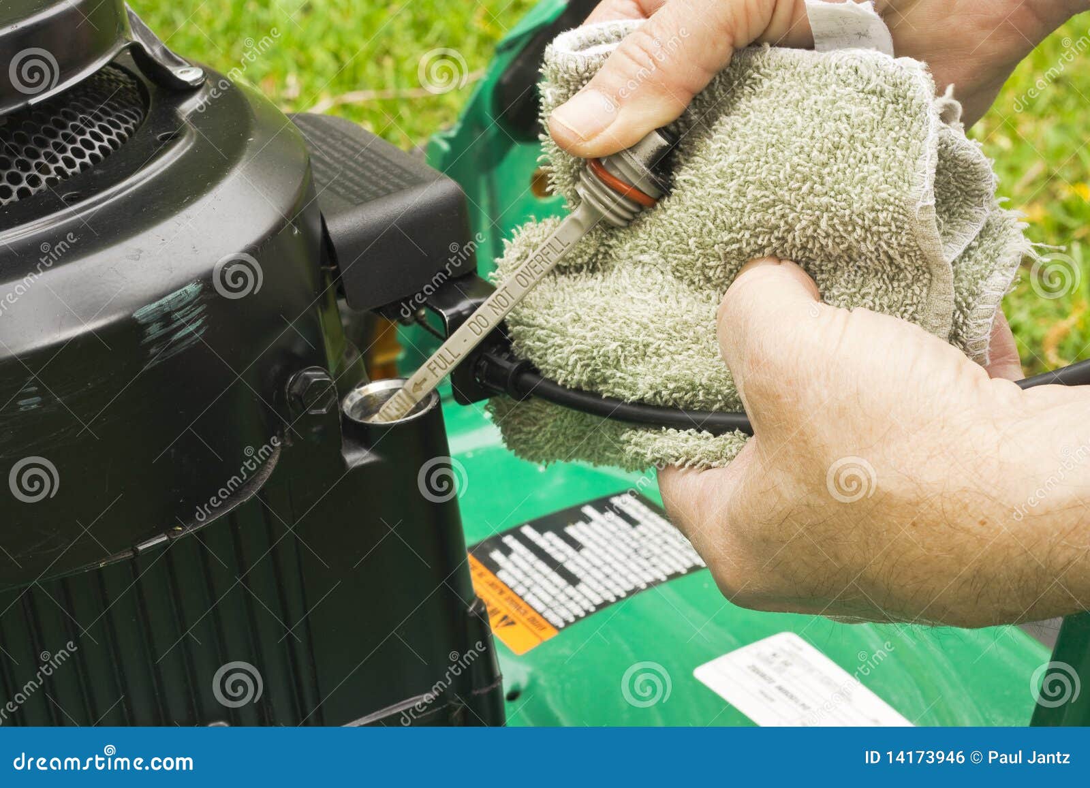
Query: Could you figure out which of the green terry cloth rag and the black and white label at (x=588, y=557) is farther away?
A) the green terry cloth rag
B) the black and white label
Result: B
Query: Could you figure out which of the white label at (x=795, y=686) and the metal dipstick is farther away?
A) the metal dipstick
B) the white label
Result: B
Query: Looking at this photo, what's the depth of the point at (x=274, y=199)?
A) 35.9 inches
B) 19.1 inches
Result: B
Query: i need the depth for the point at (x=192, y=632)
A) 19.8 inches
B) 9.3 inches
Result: A
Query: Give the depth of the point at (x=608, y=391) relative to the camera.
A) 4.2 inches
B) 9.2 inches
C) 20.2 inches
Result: C
